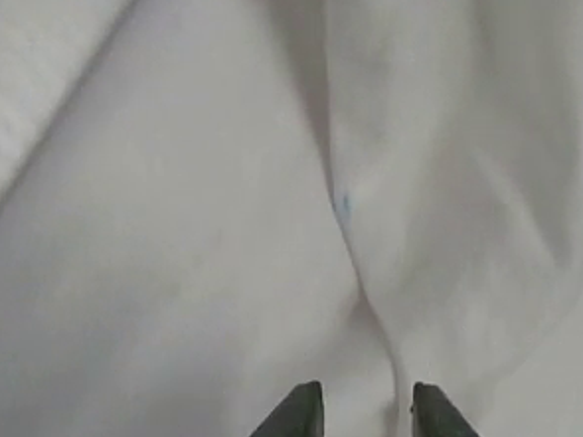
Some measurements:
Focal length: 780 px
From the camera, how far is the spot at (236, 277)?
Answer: Approximately 191 mm
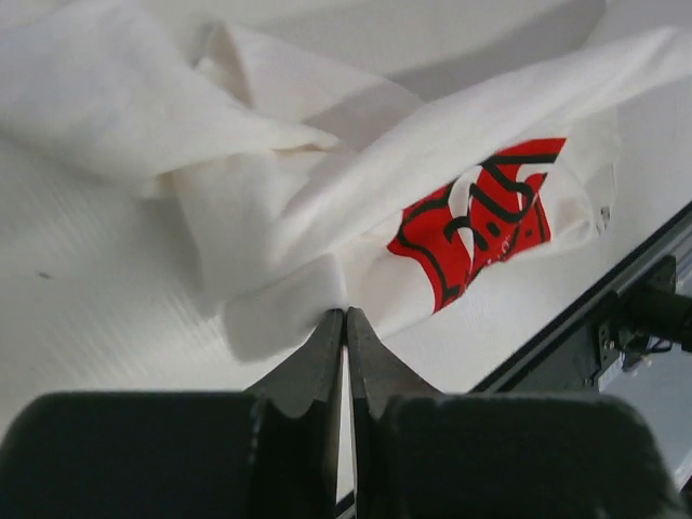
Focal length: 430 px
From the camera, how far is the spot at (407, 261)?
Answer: Approximately 293 mm
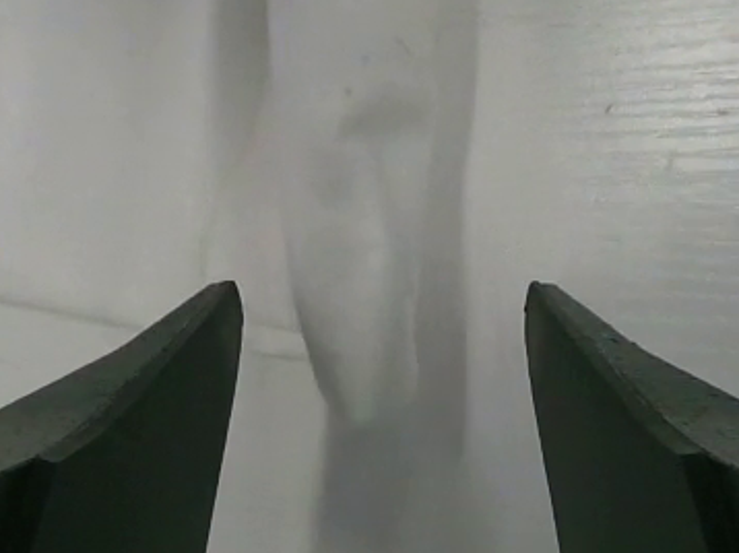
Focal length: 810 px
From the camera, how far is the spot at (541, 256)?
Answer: Approximately 178 mm
